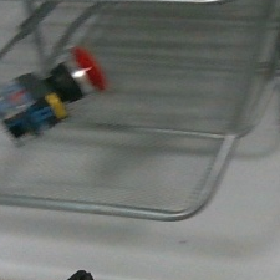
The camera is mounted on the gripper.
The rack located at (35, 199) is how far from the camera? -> 32.4 cm.
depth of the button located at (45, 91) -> 38.3 cm.
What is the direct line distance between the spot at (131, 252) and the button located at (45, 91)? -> 13.7 cm.
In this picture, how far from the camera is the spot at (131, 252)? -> 39.1 cm.
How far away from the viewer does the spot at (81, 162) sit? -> 47.9 cm.
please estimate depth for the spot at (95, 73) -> 40.1 cm.
